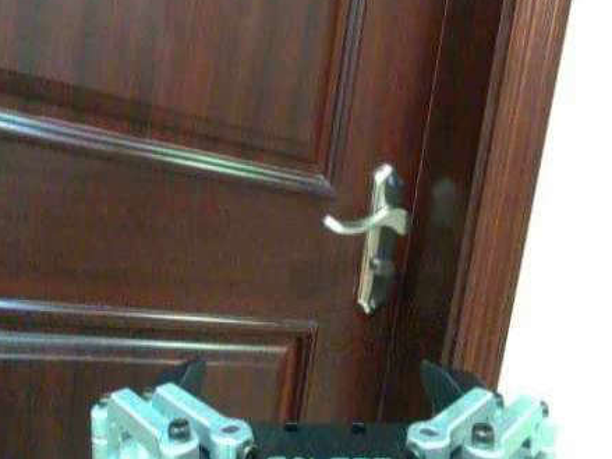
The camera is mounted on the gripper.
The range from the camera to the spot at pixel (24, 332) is 43.5 centimetres.
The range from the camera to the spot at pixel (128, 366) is 47.9 centimetres.
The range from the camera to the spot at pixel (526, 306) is 57.1 centimetres.
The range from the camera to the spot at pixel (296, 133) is 51.5 centimetres.
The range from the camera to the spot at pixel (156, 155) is 45.9 centimetres.
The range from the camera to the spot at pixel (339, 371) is 58.4 centimetres.
